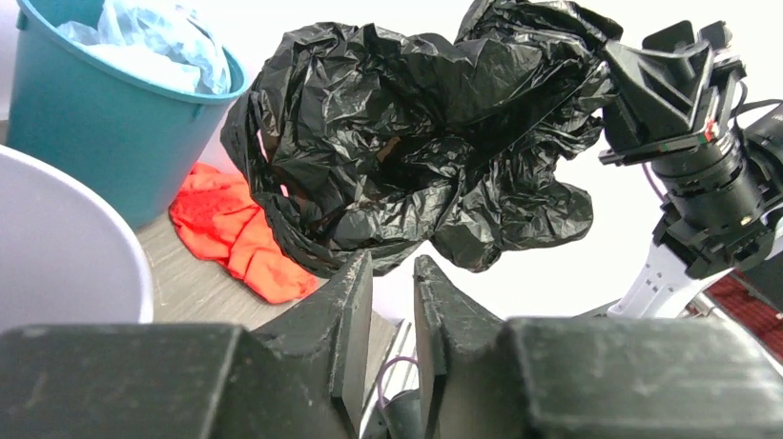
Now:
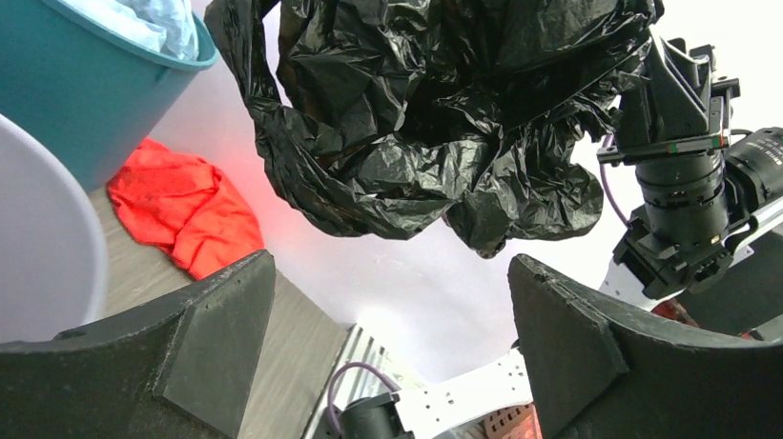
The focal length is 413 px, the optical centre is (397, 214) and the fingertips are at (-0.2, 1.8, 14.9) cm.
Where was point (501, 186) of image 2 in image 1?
[471, 216]
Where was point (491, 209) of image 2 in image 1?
[464, 237]
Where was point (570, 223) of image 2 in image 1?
[557, 233]
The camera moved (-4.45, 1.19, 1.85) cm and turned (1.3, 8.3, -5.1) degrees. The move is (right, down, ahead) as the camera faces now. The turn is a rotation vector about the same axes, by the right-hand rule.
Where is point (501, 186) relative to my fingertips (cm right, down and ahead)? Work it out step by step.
In image 1: (471, 216)
Lens distortion: small
Corrected for the turn = (471, 216) rotated by (-1.3, -8.3, 5.1) degrees = (410, 229)
Shift in x = 410 − 501 = -91 px
Pixels from centre = 410 − 397 = 13 px
Depth = (focal length × move right − pixels from centre × move ahead) ÷ shift = (413 × (-4.45) − 13 × 1.85) ÷ (-91) = (-1837.85 − 24.05) ÷ (-91) = -1861.9 ÷ (-91) = 20.5 cm
Right of the camera = (x − centre x) × depth ÷ focal length = (501 − 397) × 20.5 ÷ 413 = 5.2 cm
Down from the camera = (y − centre y) × depth ÷ focal length = (186 − 214) × 20.5 ÷ 413 = -1.4 cm
Offset = (right, down, depth) − fingertips = (5.2, -1.4, 20.5) − (-0.2, 1.8, 14.9) = (5.4, -3.2, 5.6) cm
Is that point where the fingertips would close? no
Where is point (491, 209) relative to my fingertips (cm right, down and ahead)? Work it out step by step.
In image 1: (464, 237)
Lens distortion: small
Corrected for the turn = (464, 237) rotated by (-1.3, -8.3, 5.1) degrees = (401, 249)
Shift in x = 401 − 491 = -90 px
Pixels from centre = 401 − 397 = 4 px
Depth = (focal length × move right − pixels from centre × move ahead) ÷ shift = (413 × (-4.45) − 4 × 1.85) ÷ (-90) = (-1837.85 − 7.4) ÷ (-90) = -1845.25 ÷ (-90) = 20.5 cm
Right of the camera = (x − centre x) × depth ÷ focal length = (491 − 397) × 20.5 ÷ 413 = 4.7 cm
Down from the camera = (y − centre y) × depth ÷ focal length = (209 − 214) × 20.5 ÷ 413 = -0.2 cm
Offset = (right, down, depth) − fingertips = (4.7, -0.2, 20.5) − (-0.2, 1.8, 14.9) = (4.9, -2.0, 5.6) cm
Is that point where the fingertips would close? no
